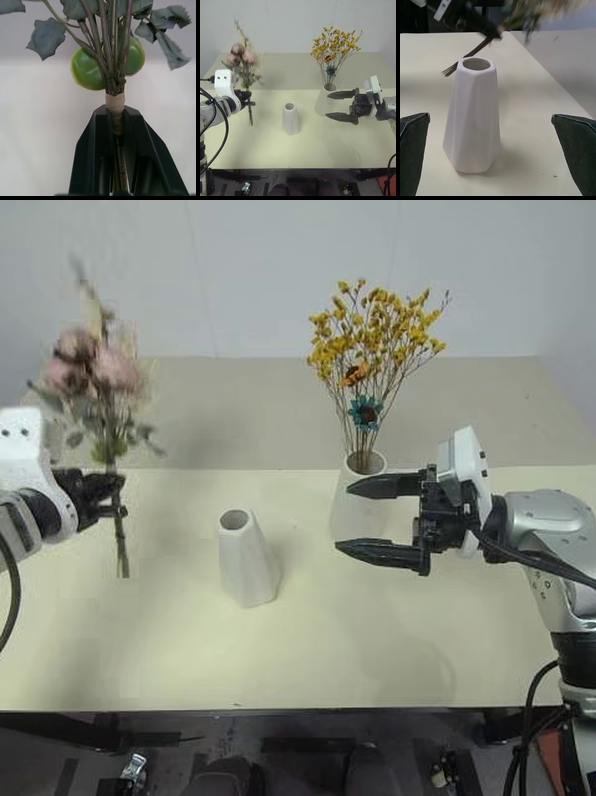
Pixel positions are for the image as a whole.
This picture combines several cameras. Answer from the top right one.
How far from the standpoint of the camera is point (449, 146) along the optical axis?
0.842 ft

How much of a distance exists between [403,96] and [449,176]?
0.661 ft

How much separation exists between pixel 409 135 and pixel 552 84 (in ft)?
1.467

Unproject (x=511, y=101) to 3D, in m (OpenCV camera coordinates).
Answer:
(0.025, 0.008, 0.408)

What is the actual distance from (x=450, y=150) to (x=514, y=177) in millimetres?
91

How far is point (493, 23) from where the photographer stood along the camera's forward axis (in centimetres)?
33.1

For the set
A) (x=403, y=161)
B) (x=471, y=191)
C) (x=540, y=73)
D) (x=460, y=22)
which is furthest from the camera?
(x=540, y=73)

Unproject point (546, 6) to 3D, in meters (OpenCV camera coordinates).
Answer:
(0.072, -0.138, 0.316)

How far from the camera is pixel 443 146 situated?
276 millimetres

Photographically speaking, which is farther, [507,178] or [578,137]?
[507,178]

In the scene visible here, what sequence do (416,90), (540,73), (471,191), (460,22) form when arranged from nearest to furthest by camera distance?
(471,191) < (460,22) < (416,90) < (540,73)

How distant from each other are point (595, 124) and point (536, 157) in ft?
0.773

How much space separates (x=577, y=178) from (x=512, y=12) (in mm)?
289

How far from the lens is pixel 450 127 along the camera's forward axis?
0.793 feet

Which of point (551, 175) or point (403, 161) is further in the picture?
point (551, 175)

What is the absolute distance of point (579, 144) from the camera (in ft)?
0.278

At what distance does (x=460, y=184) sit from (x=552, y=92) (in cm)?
29.3

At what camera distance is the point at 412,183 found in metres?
0.072

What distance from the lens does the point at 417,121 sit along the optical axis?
80 mm

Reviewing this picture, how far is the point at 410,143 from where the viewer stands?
71 millimetres

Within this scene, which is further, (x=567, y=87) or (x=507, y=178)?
(x=567, y=87)

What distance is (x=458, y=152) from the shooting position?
244 millimetres

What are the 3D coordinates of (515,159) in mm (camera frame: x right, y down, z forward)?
(25, 87, 292)
